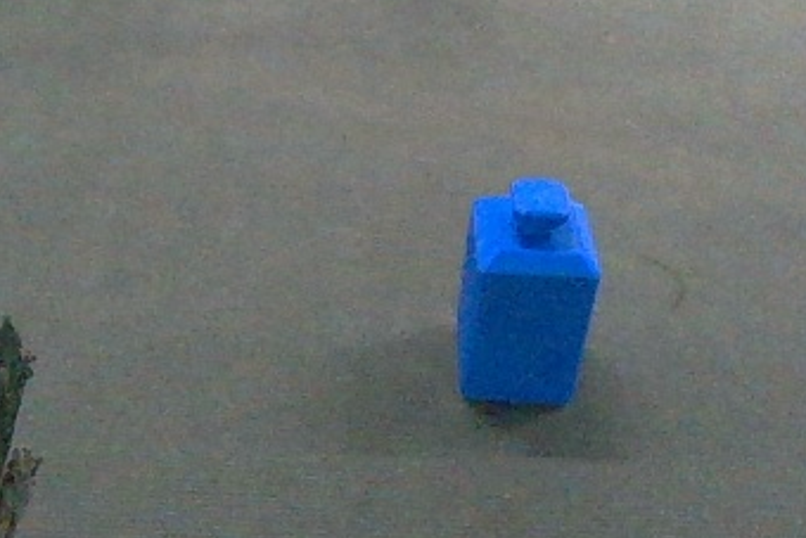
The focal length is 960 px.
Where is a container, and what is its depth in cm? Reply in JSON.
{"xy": [529, 261], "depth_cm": 35.4}
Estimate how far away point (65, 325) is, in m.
0.42
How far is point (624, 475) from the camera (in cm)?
36.1
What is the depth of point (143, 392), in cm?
38.8
